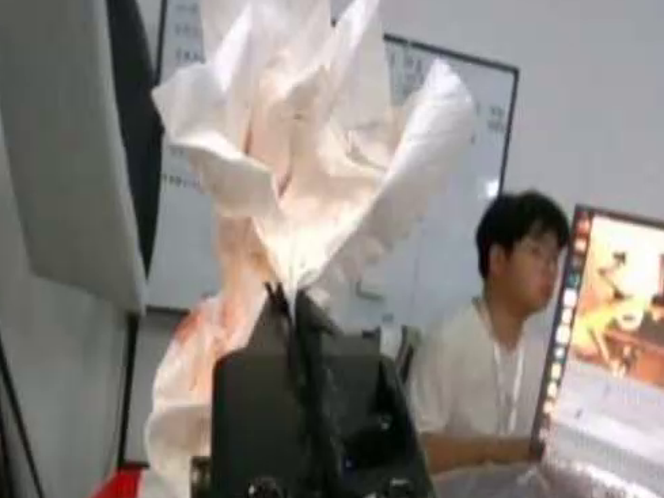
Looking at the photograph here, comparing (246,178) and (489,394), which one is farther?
(489,394)

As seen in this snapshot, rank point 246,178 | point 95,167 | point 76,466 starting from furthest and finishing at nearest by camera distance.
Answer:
point 76,466, point 95,167, point 246,178

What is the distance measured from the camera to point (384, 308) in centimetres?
305.0

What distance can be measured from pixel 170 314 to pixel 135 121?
1273mm

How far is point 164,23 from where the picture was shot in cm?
259.1

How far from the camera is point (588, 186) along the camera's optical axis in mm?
3194

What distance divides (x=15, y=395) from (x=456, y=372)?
161.1 centimetres

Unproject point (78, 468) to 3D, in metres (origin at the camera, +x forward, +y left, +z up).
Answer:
(2.656, 1.071, -0.697)

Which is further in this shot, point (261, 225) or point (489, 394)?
point (489, 394)

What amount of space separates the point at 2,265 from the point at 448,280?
1931mm

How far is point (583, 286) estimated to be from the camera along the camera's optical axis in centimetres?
142.0

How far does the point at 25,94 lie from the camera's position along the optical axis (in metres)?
1.562

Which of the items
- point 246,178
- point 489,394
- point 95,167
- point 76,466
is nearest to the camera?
point 246,178

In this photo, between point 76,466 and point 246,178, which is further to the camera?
point 76,466

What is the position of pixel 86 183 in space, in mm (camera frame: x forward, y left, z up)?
(1484, 563, 112)

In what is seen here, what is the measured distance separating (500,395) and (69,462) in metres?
1.725

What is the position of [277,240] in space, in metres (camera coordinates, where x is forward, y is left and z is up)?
(0.159, 0.013, 0.001)

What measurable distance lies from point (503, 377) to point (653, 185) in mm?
1610

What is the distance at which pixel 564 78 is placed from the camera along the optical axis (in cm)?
316.1

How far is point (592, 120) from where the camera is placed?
3.213m

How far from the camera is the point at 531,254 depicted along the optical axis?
6.706 ft

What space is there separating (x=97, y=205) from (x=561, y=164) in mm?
2294

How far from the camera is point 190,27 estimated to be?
258.1cm
